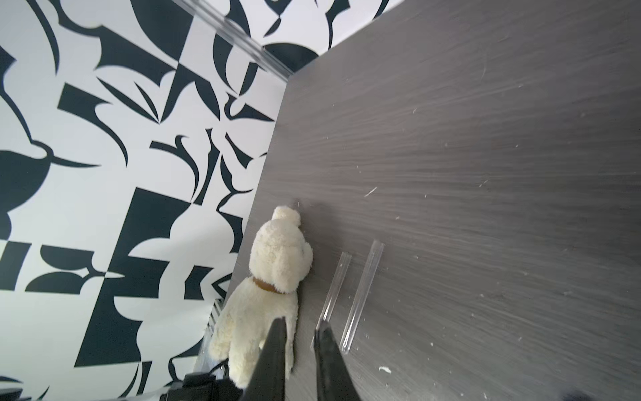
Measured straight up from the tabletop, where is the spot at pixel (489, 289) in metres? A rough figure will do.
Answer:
0.00
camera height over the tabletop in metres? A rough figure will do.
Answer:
0.27
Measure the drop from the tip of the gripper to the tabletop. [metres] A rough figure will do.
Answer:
0.20
